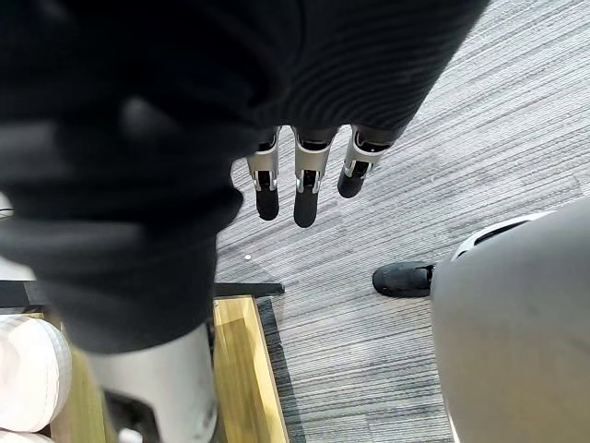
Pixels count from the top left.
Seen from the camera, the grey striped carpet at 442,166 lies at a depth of 53.5 centimeters.
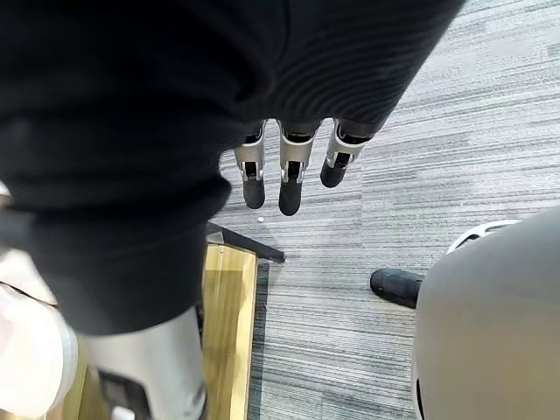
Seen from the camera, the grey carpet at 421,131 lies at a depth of 57.9 centimeters.
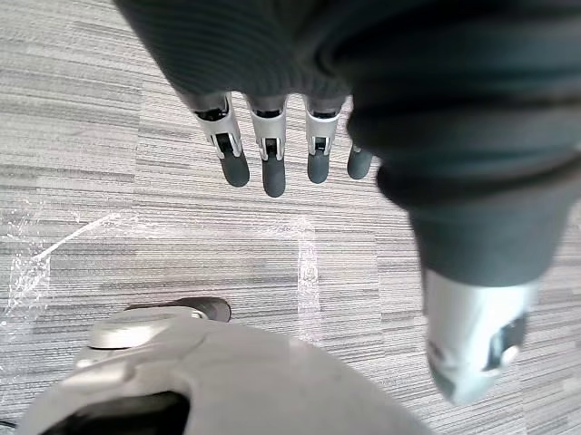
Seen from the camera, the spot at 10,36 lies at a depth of 48.1 centimeters.
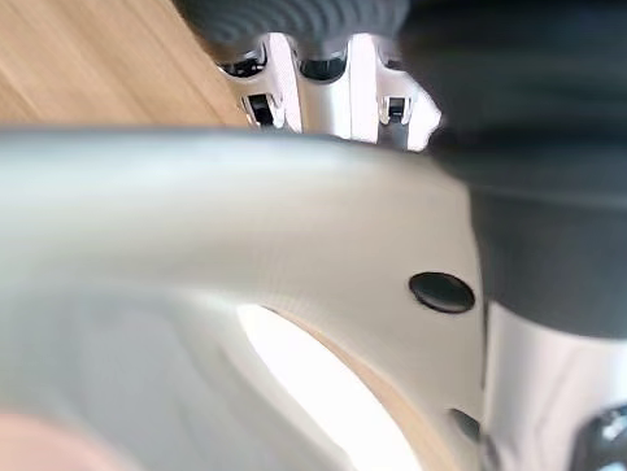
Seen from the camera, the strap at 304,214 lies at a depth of 8.4 centimeters.
